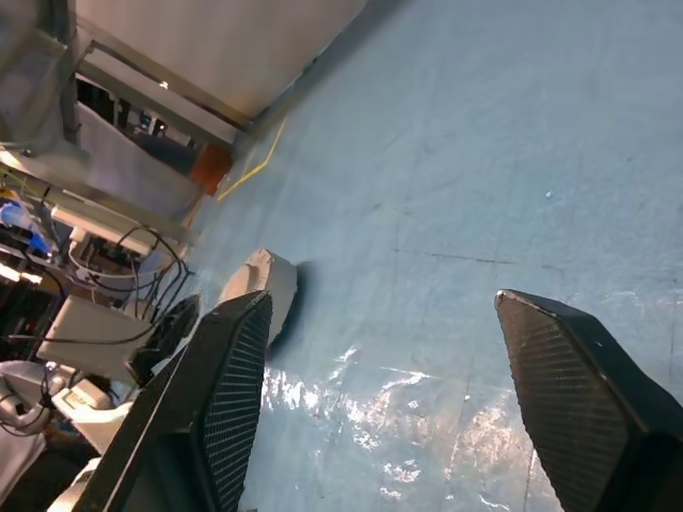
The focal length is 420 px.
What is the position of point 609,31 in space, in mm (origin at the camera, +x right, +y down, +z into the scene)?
(136, -112, 206)

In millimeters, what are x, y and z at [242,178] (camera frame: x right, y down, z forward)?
(-174, -146, 787)

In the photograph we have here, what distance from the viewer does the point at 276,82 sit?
789 mm

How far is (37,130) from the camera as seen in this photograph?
0.727m

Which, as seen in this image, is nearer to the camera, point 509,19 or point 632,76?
point 632,76

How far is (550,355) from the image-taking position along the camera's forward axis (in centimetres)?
7.9

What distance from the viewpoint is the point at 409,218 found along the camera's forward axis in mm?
276

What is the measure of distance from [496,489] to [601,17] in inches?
9.13

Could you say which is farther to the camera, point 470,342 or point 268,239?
point 268,239

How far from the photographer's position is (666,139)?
0.156 metres

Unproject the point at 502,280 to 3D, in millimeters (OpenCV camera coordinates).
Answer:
(75, 10, 190)

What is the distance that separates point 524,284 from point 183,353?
0.496 feet

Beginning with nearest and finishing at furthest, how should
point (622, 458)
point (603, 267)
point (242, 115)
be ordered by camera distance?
1. point (622, 458)
2. point (603, 267)
3. point (242, 115)

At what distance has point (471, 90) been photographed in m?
0.285

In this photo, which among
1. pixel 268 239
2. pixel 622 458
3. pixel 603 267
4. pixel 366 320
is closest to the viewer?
pixel 622 458

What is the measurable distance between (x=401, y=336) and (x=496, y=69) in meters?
0.183

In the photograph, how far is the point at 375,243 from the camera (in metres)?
0.298

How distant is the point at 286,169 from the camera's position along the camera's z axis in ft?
1.889

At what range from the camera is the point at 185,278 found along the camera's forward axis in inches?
31.86

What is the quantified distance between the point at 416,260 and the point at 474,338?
0.071 m

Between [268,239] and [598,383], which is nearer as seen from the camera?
[598,383]

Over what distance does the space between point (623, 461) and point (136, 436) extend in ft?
0.231

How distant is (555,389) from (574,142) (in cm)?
15.5
